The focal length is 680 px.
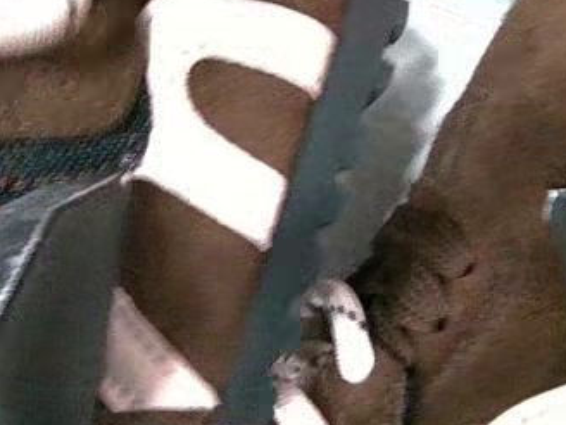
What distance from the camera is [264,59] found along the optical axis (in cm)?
11.5

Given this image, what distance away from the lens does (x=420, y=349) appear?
13.6cm

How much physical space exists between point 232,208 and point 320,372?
0.140ft

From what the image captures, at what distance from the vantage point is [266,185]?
11.4cm

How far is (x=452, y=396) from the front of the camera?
12.9 centimetres

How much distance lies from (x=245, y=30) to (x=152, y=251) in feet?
0.13

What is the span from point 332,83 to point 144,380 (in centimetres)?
5.9

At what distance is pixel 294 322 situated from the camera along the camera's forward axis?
120 mm

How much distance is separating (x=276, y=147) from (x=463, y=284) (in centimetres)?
4.8

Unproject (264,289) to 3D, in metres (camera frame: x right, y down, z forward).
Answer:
(-0.003, 0.013, 0.114)

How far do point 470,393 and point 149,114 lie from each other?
0.247 feet

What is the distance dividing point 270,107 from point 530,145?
0.162ft

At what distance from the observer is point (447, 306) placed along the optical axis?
0.441 feet

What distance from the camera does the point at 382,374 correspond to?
13.8cm

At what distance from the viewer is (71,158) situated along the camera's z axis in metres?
0.11

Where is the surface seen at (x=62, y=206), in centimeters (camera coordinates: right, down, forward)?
(-2.6, -0.1, 8.1)

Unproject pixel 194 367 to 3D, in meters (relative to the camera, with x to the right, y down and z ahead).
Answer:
(-0.015, 0.026, 0.115)

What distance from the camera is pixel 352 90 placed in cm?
12.0
